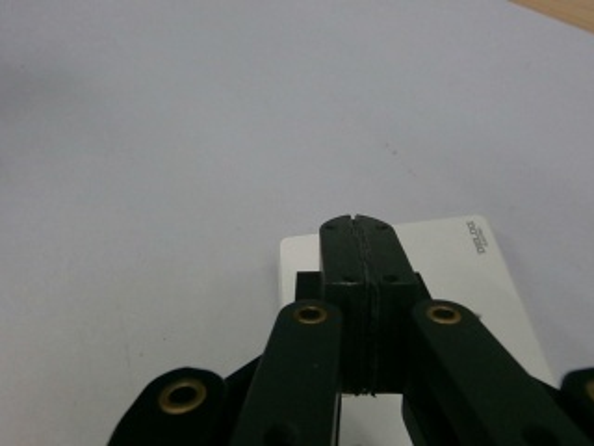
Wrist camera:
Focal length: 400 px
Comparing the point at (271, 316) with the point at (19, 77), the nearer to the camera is the point at (271, 316).
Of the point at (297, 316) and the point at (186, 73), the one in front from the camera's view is the point at (297, 316).
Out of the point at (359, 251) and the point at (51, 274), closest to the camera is the point at (359, 251).
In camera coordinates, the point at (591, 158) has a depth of 0.200 m.
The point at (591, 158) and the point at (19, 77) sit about 0.369 m from each other.
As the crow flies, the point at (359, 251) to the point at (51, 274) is 0.169 m.
